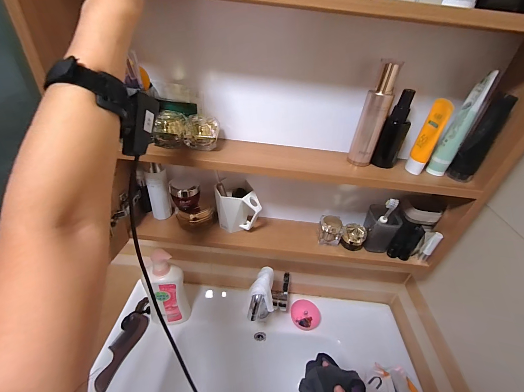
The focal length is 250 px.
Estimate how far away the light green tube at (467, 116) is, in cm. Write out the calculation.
Endpoints: (494, 70), (431, 174)
Actual size ~ 20.5 cm
Size in pixels = sqrt((494 - 431)**2 + (174 - 70)**2) = 122 px
Distance from the camera = focal length * actual size / size in pixels = 250 * 20.5 / 122 = 42.0 cm
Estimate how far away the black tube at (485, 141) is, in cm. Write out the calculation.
Endpoints: (507, 93), (456, 180)
Actual size ~ 17.0 cm
Size in pixels = sqrt((507 - 456)**2 + (180 - 93)**2) = 101 px
Distance from the camera = focal length * actual size / size in pixels = 250 * 17.0 / 101 = 42.1 cm
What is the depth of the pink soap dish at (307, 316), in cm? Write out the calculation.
Endpoints: (305, 299), (305, 330)
Actual size ~ 9.7 cm
Size in pixels = 330 - 299 = 31 px
Distance from the camera = focal length * actual size / size in pixels = 250 * 9.7 / 31 = 78.2 cm
